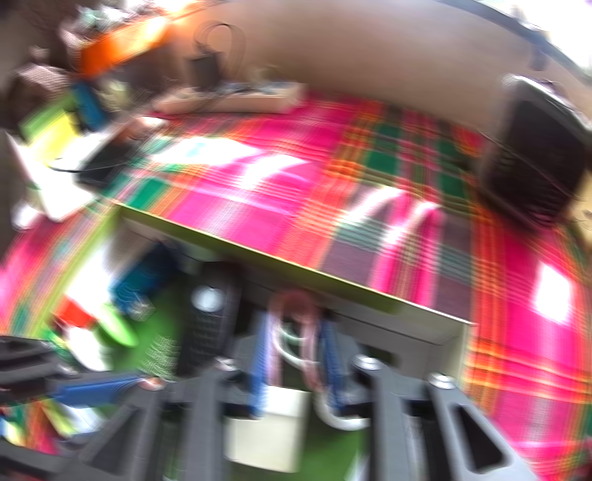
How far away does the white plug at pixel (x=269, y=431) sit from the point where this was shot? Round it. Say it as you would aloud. Eight centimetres
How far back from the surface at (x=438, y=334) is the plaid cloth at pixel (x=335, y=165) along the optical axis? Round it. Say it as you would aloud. Eleven centimetres
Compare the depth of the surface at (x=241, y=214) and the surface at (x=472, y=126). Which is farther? The surface at (x=472, y=126)
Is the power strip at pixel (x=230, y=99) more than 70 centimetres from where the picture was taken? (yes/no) No
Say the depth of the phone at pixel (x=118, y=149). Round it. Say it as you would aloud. Twenty-five centimetres
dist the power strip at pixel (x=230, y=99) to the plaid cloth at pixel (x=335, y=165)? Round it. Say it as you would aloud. Twenty centimetres
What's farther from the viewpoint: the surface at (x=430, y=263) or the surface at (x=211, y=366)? The surface at (x=430, y=263)
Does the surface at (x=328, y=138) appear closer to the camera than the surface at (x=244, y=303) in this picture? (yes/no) No
